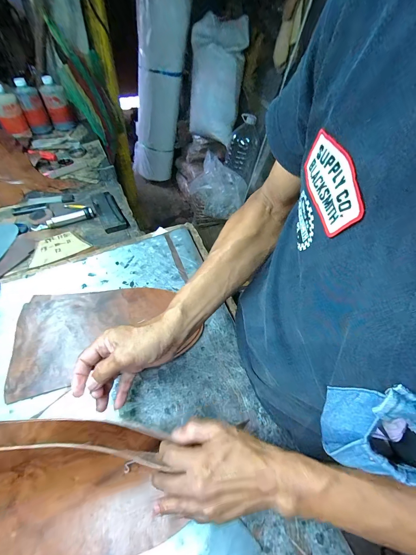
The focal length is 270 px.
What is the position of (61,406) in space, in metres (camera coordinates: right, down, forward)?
(-0.217, 0.190, 0.394)

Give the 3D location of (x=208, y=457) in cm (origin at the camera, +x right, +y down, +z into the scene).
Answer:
(0.1, 19.3, 28.6)

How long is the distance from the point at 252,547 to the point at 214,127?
1.839 m

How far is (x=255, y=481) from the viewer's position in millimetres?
269

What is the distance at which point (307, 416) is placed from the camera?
27.1 cm

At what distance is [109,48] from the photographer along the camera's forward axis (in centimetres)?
100.1

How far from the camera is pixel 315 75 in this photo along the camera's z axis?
214 millimetres

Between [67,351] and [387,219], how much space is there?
0.465 meters

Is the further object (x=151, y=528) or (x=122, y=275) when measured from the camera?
(x=122, y=275)

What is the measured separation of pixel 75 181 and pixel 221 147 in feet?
3.879

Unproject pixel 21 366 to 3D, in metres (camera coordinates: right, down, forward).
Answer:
(-0.293, 0.140, 0.419)

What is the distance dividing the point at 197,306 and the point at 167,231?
0.930 feet

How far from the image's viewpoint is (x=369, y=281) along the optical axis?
7.31 inches

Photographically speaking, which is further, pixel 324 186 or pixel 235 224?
pixel 235 224

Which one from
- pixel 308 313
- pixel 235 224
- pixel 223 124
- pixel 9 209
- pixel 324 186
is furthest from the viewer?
pixel 223 124

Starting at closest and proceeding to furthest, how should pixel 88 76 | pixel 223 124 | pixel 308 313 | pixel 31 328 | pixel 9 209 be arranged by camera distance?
pixel 308 313 → pixel 31 328 → pixel 9 209 → pixel 88 76 → pixel 223 124

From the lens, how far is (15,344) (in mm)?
441

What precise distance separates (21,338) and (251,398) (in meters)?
0.388

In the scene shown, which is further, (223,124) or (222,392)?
(223,124)

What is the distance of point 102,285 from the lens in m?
0.514

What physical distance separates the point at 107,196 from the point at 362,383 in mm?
707

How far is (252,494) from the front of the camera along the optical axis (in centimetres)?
26.7

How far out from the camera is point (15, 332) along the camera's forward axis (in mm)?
449
